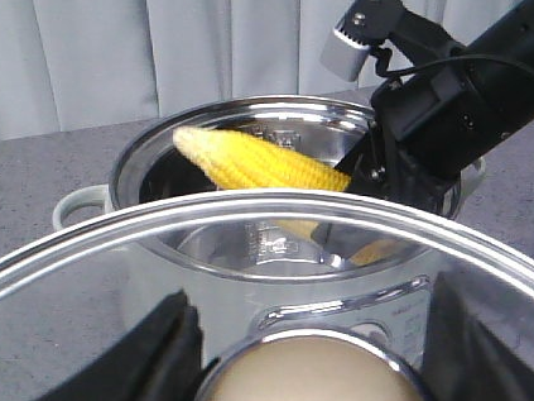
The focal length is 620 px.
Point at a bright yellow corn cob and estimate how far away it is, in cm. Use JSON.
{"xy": [255, 162], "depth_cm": 42.1}
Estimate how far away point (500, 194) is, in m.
0.67
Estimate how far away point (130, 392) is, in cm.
8.2
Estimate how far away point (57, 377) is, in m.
0.42
